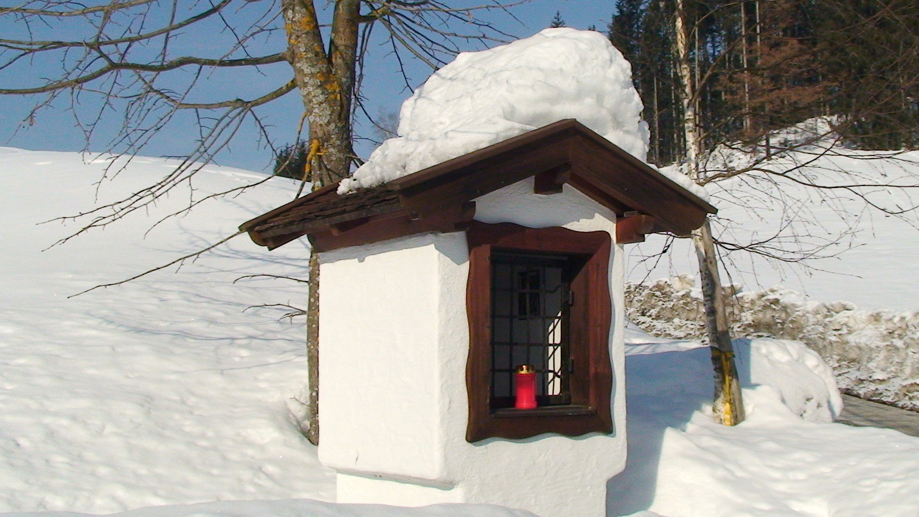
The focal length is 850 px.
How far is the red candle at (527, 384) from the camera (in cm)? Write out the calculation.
Edges: (526, 364), (525, 409)
Physical size ≈ 29.3 cm
Size in the image = √((526 - 525)² + (409 - 364)²) = 45 px
Distance = focal length · physical size / size in the image = 850 · 29.3 / 45 = 553.4 cm
